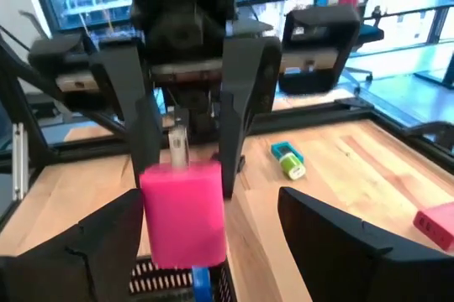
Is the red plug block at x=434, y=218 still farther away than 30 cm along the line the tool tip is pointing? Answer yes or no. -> No
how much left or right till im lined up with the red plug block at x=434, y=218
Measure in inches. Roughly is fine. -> Right 11 in
